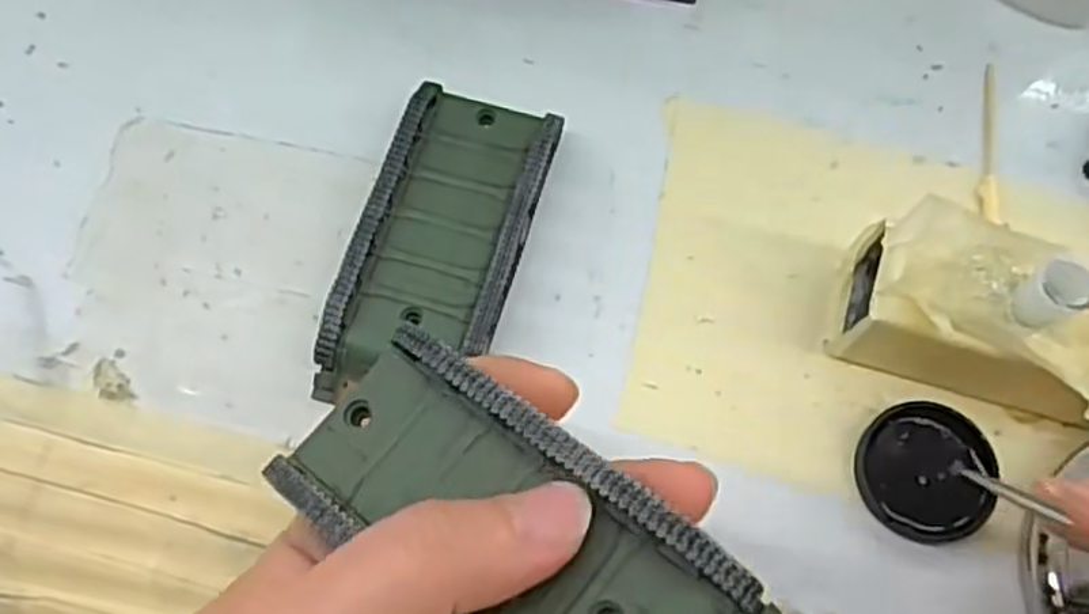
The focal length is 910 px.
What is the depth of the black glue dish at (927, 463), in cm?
24.1
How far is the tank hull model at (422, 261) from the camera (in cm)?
25.3
